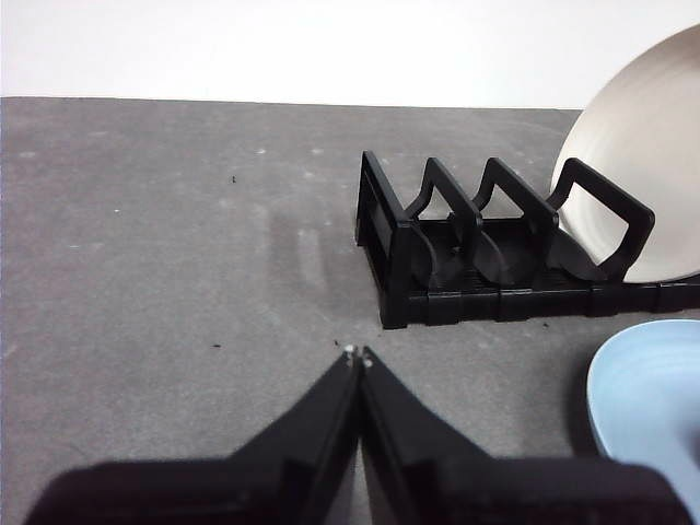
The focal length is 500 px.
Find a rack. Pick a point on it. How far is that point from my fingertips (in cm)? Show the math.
Where the fingertips would meet: pixel (357, 363), depth ≈ 13.3 cm
Rack: pixel (461, 267), depth ≈ 31.9 cm
Ahead = object depth − fingertip depth = 31.9 − 13.3 = 18.6 cm
Right of the fingertips ≈ 6.6 cm
Down from the fingertips ≈ -2.4 cm
Distance = √(ahead² + right² + down²) = √(18.6² + 6.6² + (-2.4)²) = 19.9 cm
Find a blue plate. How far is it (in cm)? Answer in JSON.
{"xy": [645, 371], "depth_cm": 30.3}
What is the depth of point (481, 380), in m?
0.29
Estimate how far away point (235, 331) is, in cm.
30.9
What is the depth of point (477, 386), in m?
0.29
